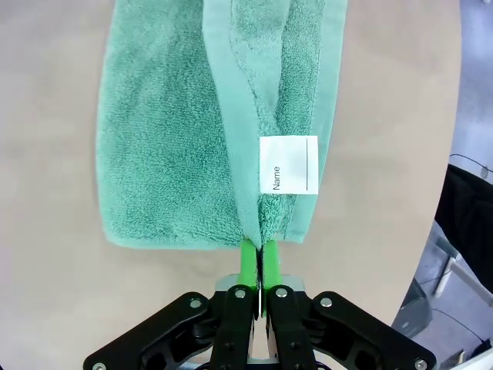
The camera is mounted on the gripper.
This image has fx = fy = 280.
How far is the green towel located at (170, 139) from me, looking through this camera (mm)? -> I'd estimate 178 mm.
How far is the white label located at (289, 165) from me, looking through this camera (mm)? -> I'd estimate 140 mm.
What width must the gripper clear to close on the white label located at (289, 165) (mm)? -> It's about 30 mm across.
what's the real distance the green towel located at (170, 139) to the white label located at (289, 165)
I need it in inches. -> ~3.3 in
